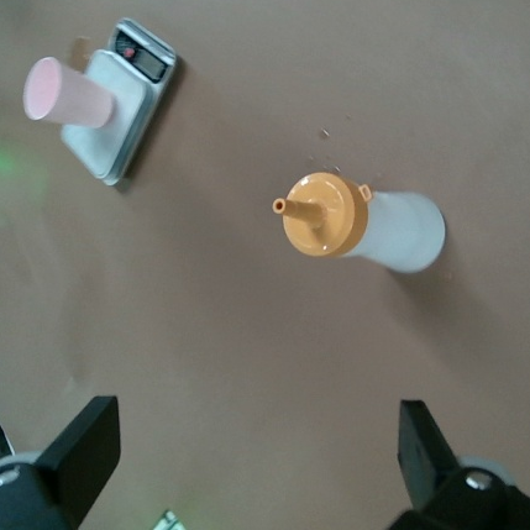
Prompt: If someone accidentally deleted half the image and the pink cup vanished, which half went, right or left?
Response: left

Prompt: Suppose the pink cup gets bumped leftward in the photo. Does that move it toward the centre?
Response: no

